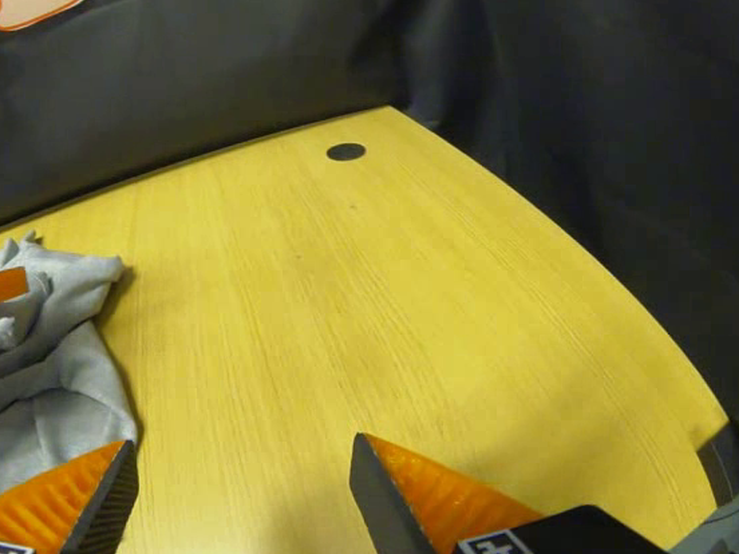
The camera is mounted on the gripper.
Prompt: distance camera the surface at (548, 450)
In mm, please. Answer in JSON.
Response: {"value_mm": 260}

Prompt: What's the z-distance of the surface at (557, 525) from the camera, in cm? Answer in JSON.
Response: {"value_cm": 8.1}

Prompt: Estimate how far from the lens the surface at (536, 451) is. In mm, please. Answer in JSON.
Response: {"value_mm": 261}

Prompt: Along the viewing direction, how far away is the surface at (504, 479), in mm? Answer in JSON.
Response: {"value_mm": 247}

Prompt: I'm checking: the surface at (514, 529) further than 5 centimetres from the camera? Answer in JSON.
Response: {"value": true}

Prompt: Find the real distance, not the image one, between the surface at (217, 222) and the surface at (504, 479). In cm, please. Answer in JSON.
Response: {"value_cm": 43.0}

